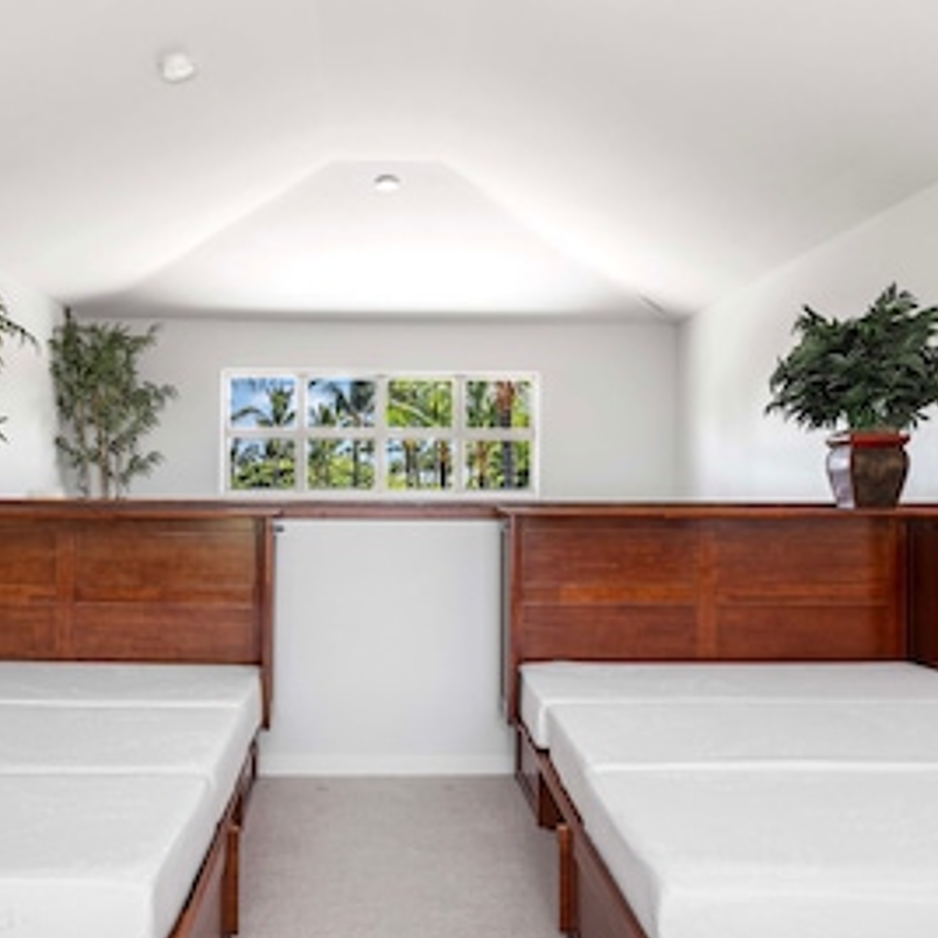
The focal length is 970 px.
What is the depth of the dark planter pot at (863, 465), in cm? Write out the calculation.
Edges: (826, 470), (909, 470)
Real size ≈ 26.3 cm
Size in the image = 909 - 826 = 83 px
Depth = focal length * real size / size in the image = 970 * 26.3 / 83 = 307.4 cm
